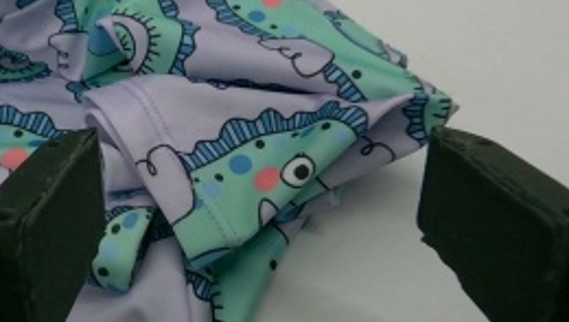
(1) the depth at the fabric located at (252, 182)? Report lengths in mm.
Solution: Around 133 mm
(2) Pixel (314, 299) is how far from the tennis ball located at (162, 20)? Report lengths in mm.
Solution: This image doesn't seem to have a tennis ball in it.
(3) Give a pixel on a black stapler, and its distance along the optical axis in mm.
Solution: I'd need a view that shows the black stapler, and this one doesn't.
